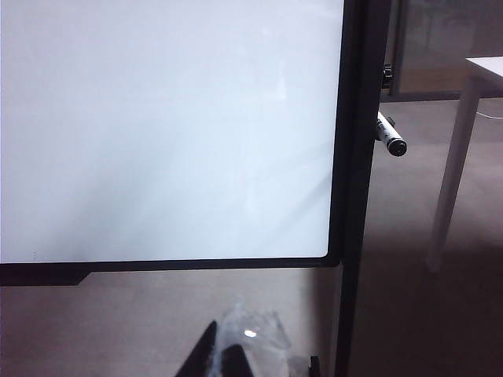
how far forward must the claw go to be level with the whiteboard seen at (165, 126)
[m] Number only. 0.287
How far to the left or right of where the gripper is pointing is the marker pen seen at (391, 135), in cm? 13.7 right
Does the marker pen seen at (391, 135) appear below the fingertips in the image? no
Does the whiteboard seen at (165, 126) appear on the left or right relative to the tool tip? left
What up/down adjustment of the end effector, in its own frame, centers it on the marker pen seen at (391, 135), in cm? 6.0 down
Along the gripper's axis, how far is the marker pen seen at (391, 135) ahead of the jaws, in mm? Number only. 269
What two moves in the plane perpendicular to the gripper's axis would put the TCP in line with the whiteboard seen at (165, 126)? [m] 0.092 left; 0.059 down
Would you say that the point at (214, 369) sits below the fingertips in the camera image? yes
